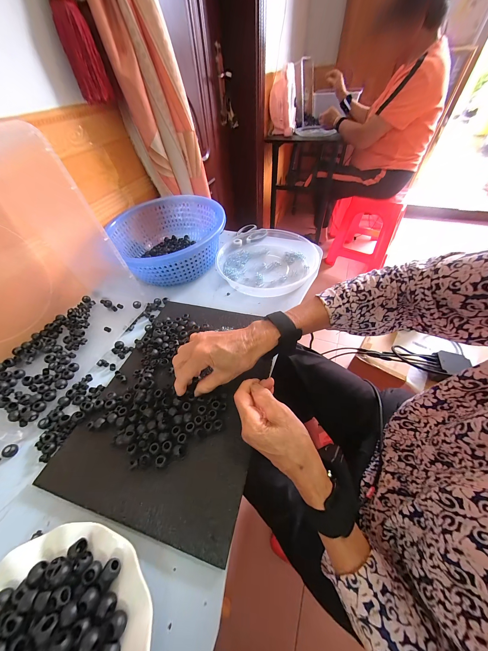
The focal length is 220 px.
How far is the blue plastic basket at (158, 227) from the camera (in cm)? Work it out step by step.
Endpoints: (106, 227), (224, 227)
Actual span ≈ 28.9 cm
Span in pixels = 224 − 106 = 118 px
Depth = focal length × actual span / span in pixels = 220 × 28.9 / 118 = 53.9 cm
